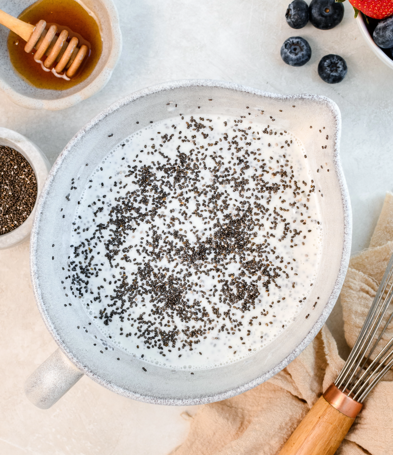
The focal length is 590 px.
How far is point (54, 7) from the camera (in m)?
0.303
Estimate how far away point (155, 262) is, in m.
0.292
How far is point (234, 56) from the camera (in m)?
0.304
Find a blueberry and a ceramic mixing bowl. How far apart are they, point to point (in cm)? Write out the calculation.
Blueberry: pixel (332, 68), depth ≈ 29.3 cm
Ceramic mixing bowl: pixel (59, 228), depth ≈ 28.0 cm
Offset in the image plane ≈ 15.5 cm
Depth offset = 29.3 - 28.0 = 1.3 cm
Total distance = √(offset in the image plane² + depth offset²) = √(15.5² + 1.3²) = 15.6 cm
